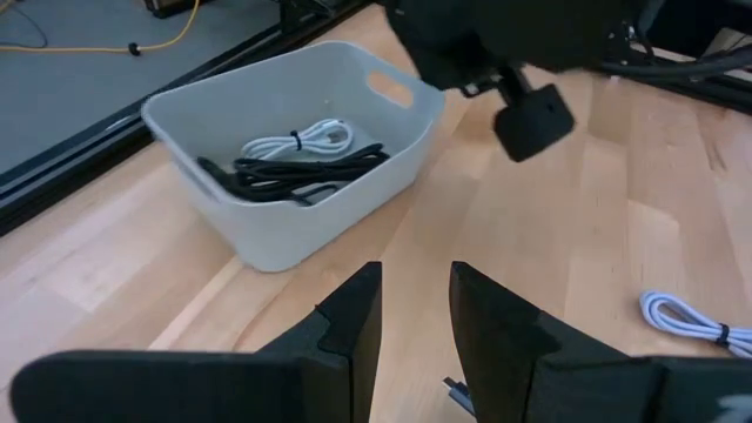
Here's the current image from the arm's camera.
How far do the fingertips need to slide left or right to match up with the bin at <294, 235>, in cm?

6.9 cm left

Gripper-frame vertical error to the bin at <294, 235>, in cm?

4.7 cm down

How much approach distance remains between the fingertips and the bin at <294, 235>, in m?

0.146 m

